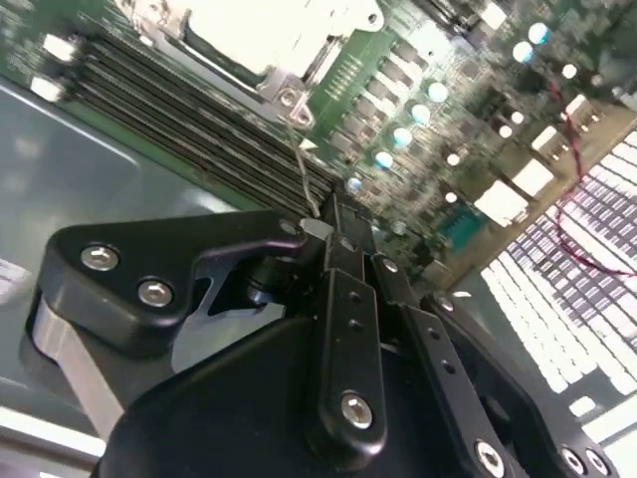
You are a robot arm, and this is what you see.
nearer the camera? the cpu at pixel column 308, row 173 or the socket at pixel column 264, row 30 socket
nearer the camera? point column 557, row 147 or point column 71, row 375 point column 71, row 375
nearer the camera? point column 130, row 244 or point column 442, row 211 point column 130, row 244
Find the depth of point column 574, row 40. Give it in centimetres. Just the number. 18.7
